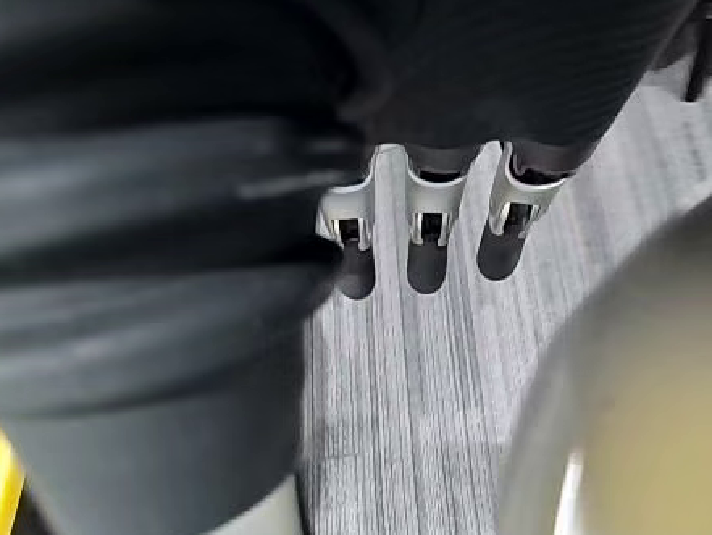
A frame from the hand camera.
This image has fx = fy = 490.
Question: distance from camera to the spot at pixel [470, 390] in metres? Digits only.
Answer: 0.580

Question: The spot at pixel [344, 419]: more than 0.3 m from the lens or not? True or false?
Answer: True

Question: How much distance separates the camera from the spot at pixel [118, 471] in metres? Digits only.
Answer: 0.050

